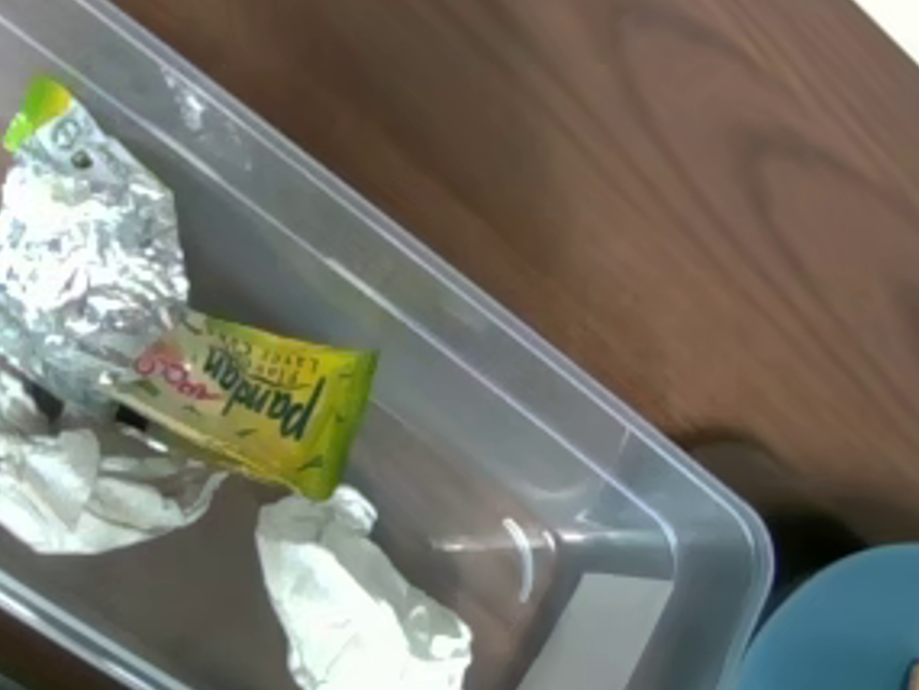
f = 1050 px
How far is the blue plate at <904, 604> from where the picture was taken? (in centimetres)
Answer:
41.6 centimetres
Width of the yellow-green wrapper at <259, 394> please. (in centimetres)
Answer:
6.8 centimetres
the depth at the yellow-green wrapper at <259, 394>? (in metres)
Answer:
0.322 metres
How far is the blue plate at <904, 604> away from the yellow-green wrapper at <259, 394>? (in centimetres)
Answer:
27.9 centimetres
